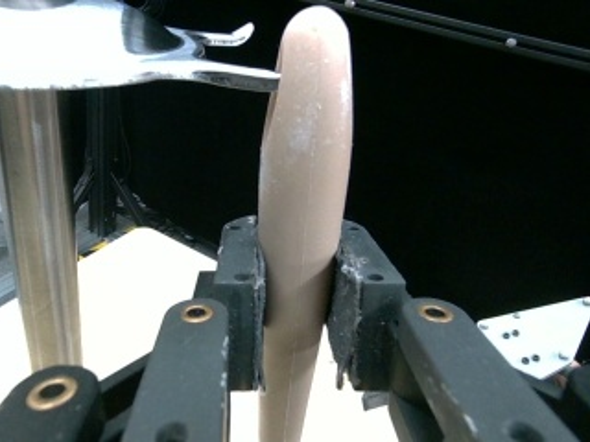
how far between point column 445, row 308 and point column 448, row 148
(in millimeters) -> ~1002 millimeters.
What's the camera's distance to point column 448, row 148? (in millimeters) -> ~997 millimeters.
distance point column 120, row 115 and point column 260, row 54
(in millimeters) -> ~606 millimeters.
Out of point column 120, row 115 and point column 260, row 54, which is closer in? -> Point column 260, row 54.
